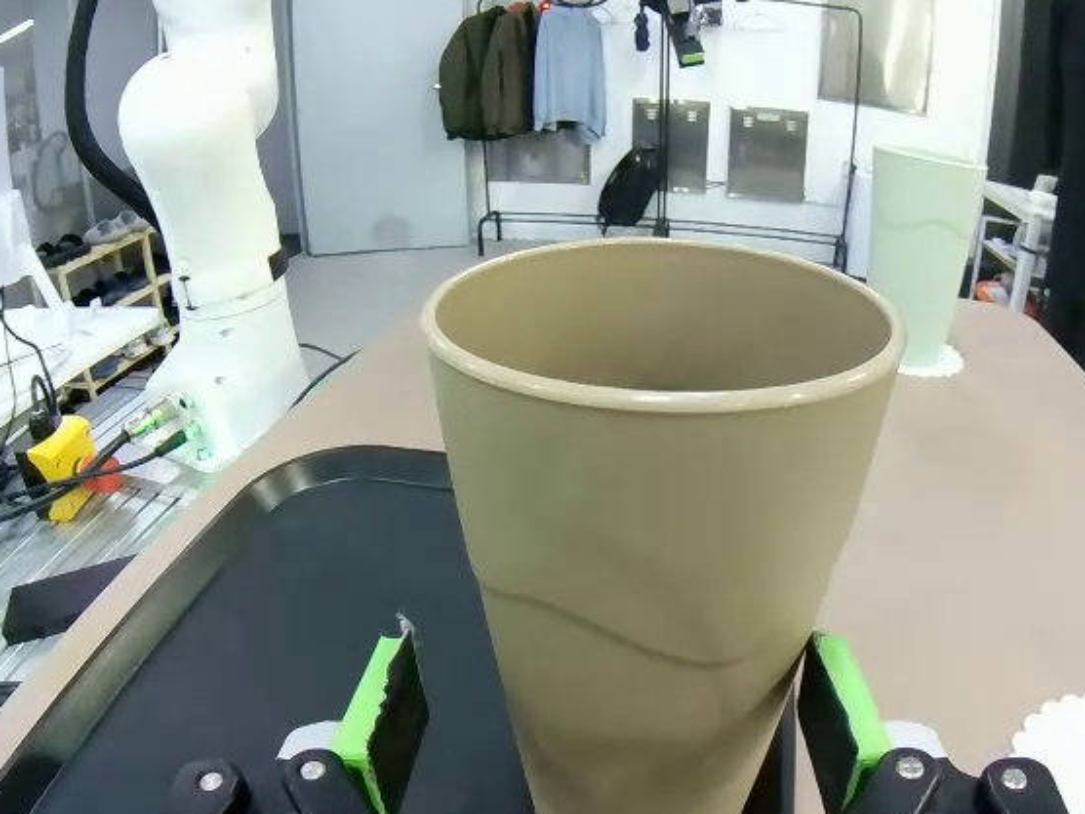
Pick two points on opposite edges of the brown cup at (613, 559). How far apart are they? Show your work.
Physical size ≈ 6.7 cm
Opposite edges: (481, 584), (854, 515)
Size in the image = √((854 - 481)² + (584 - 515)²) = 379 px
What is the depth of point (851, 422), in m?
0.099
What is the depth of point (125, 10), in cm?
228.6
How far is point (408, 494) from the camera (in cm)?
34.4
